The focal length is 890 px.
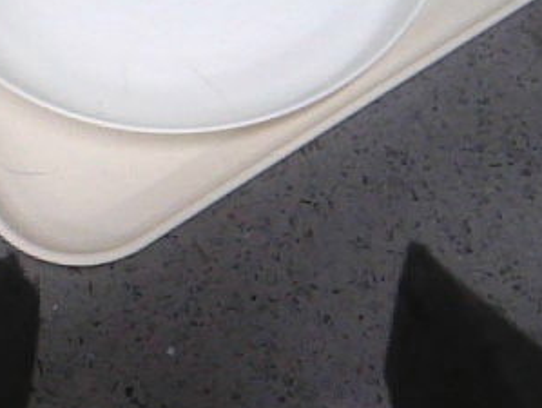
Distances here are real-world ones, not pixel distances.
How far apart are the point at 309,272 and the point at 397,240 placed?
0.03 m

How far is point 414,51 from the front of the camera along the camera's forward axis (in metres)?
0.30

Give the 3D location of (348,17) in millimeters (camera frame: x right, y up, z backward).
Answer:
(26, 63, -296)

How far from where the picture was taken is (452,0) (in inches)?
11.95

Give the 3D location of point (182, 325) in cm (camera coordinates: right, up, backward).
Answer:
(-2.6, -3.6, -26.5)

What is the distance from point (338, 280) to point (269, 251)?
2.2 cm

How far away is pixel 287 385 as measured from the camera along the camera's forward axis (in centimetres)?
26.2

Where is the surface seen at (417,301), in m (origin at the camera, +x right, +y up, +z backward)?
(0.018, -0.012, -0.112)

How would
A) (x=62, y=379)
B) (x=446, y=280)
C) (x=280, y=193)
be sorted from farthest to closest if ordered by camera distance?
(x=280, y=193), (x=62, y=379), (x=446, y=280)

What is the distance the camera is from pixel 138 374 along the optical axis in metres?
0.26

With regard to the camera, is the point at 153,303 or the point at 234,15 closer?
the point at 153,303

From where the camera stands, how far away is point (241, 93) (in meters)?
0.28

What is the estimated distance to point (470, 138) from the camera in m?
0.29

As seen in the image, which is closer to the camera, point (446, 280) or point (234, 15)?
point (446, 280)

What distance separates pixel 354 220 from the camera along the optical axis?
279 millimetres

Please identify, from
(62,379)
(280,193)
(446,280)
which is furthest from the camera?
(280,193)

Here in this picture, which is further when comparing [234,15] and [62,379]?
[234,15]

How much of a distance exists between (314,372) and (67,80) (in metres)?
0.12

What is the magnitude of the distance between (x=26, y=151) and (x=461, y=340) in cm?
20.1

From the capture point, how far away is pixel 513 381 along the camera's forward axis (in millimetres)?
90

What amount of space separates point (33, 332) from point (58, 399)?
5.57 inches

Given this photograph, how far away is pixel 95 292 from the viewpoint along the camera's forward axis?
26.6 centimetres
